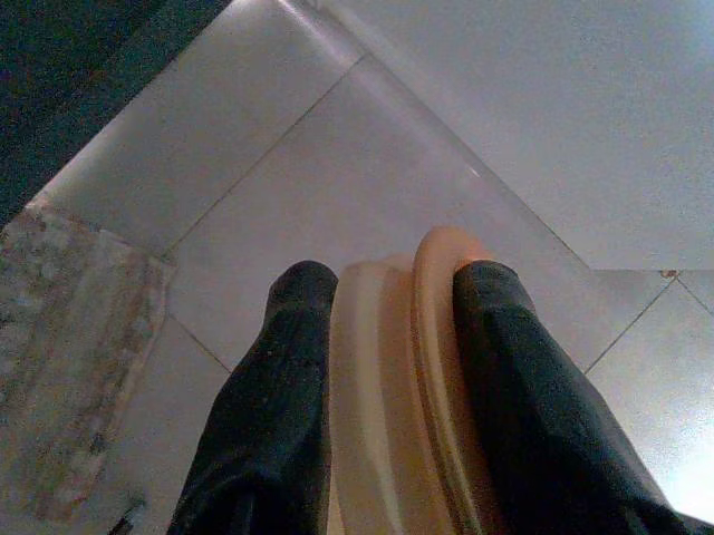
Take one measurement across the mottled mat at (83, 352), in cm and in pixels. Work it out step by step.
Real span ≈ 41.3 cm
Endpoints: (83, 224), (83, 505)
Span in pixels = 505 − 224 = 281 px
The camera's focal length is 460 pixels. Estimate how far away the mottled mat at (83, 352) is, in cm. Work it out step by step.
Distance from the camera = focal length × real span ÷ span in pixels = 460 × 41.3 ÷ 281 = 67.6 cm
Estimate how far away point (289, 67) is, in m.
0.707
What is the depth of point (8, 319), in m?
0.662
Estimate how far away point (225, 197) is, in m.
0.698
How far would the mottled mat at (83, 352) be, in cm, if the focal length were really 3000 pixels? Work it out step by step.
Distance from the camera = focal length × real span ÷ span in pixels = 3000 × 41.3 ÷ 281 = 440.9 cm
